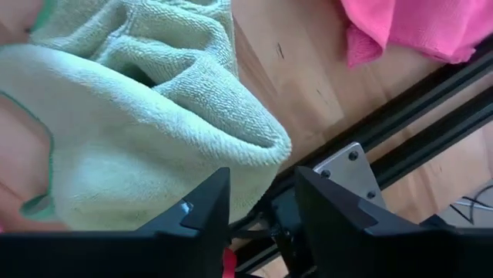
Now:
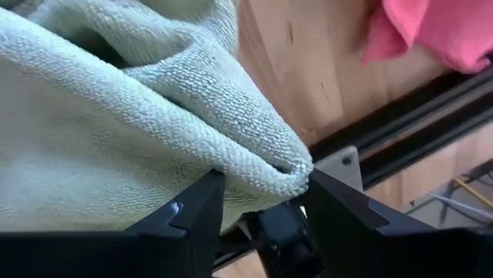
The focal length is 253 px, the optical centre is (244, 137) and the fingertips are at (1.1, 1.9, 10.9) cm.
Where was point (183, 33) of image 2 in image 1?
[190, 56]
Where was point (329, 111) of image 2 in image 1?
[330, 115]
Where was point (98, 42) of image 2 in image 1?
[136, 70]
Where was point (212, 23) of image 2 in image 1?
[213, 49]
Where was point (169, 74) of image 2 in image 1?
[178, 82]
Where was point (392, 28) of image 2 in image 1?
[365, 34]
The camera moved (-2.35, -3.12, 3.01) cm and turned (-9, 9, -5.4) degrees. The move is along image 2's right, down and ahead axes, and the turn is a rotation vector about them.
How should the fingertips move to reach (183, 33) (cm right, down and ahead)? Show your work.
In image 1: (190, 56)
Lens distortion: small
With the camera's turn undone = (190, 56) rotated by (9, -9, 5.4) degrees = (152, -3)
Parallax in y = -3 - 33 = -36 px
Pixels from centre = -3 - 137 = -140 px
Depth = (focal length × move down - pixels from centre × move ahead) / parallax = (253 × (-3.12) - (-140) × 3.01) / (-36) = (-789.36 - (-421.4)) / (-36) = -367.96 / (-36) = 10.2 cm
Right of the camera = (x - centre x) × depth / focal length = (183 - 244) × 10.2 / 253 = -2.5 cm
Down from the camera = (y - centre y) × depth / focal length = (33 - 137) × 10.2 / 253 = -4.2 cm
From the fingertips = (right, down, depth) - fingertips = (-2.5, -4.2, 10.2) - (1.1, 1.9, 10.9) = (-3.6, -6.1, -0.7) cm
If I closed now, would that point be between the fingertips? no
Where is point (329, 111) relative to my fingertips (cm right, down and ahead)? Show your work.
In image 1: (330, 115)
Lens distortion: small
With the camera's turn undone = (330, 115) rotated by (9, -9, 5.4) degrees = (293, 82)
Parallax in x = 293 - 329 = -36 px
Pixels from centre = 293 - 244 = 49 px
Depth = (focal length × move right - pixels from centre × move ahead) / parallax = (253 × (-2.35) - 49 × 3.01) / (-36) = (-594.55 - 147.49) / (-36) = -742.04 / (-36) = 20.6 cm
Right of the camera = (x - centre x) × depth / focal length = (329 - 244) × 20.6 / 253 = 6.9 cm
Down from the camera = (y - centre y) × depth / focal length = (111 - 137) × 20.6 / 253 = -2.1 cm
From the fingertips = (right, down, depth) - fingertips = (6.9, -2.1, 20.6) - (1.1, 1.9, 10.9) = (5.8, -4.0, 9.7) cm
If I closed now, would that point be between the fingertips? no
